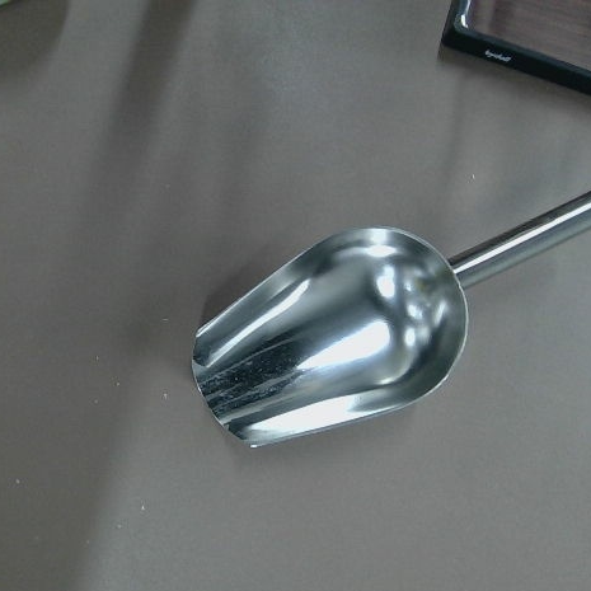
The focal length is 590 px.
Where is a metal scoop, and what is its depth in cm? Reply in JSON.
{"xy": [334, 337], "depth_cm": 32.3}
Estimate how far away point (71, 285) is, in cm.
33.5
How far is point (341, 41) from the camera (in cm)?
35.5
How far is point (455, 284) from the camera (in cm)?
30.6
